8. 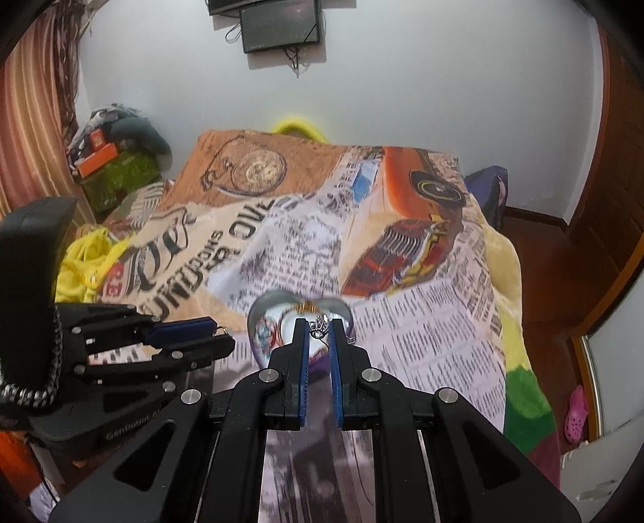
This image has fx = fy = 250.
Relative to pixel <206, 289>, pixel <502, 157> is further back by thirty-one inches.
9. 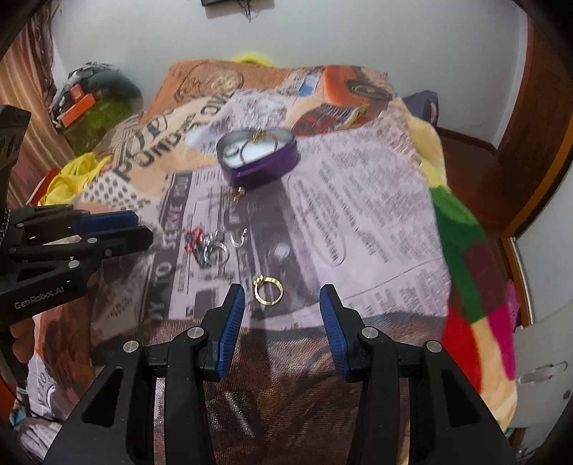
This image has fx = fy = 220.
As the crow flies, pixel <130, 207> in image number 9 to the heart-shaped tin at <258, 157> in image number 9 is six inches.
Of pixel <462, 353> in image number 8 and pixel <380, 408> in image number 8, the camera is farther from pixel <462, 353> in image number 8.
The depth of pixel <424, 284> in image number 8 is eleven inches.
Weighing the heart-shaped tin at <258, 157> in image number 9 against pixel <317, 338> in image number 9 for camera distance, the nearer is pixel <317, 338> in image number 9.
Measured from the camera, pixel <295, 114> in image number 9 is thirteen inches away.
